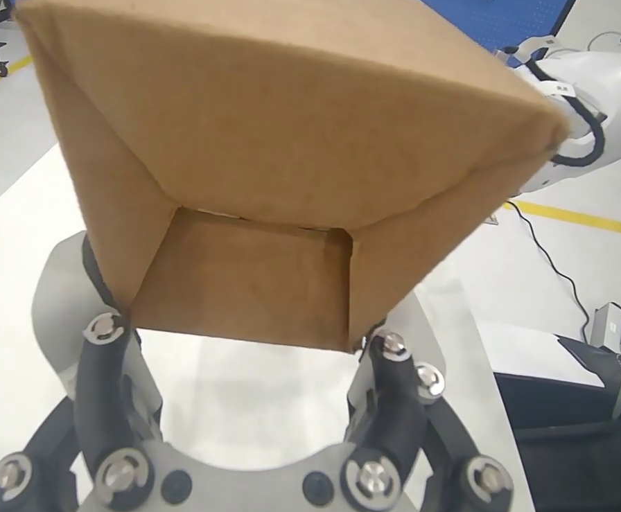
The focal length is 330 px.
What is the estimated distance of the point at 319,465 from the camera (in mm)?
63

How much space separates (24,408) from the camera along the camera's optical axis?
221 millimetres

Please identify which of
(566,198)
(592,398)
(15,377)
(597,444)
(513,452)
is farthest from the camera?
(566,198)

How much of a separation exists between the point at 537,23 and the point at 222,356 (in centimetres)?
344.2

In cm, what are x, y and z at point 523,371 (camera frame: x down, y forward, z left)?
(21.9, 68.6, -40.3)

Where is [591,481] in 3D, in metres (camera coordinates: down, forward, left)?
(0.373, 0.582, -0.468)

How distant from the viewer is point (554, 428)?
0.661 metres

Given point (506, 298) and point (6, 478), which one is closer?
point (6, 478)

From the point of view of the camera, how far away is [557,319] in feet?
4.482

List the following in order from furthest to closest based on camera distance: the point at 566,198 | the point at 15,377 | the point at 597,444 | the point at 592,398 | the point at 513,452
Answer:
the point at 566,198 → the point at 592,398 → the point at 597,444 → the point at 513,452 → the point at 15,377

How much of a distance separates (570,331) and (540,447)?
0.882 metres

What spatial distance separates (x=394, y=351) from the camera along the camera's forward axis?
0.096 metres

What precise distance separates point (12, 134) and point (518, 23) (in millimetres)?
3454

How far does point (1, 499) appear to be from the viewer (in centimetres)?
5.4

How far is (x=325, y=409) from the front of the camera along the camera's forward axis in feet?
0.973

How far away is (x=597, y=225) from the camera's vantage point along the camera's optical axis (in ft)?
6.151

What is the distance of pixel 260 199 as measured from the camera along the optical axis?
6.6 cm

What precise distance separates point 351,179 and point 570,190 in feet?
8.239

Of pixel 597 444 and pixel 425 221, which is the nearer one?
pixel 425 221

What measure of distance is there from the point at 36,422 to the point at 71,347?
0.231m

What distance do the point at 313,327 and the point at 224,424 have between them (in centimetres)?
20.6

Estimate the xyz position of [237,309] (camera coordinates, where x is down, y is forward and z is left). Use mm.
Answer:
(16, 100, 22)
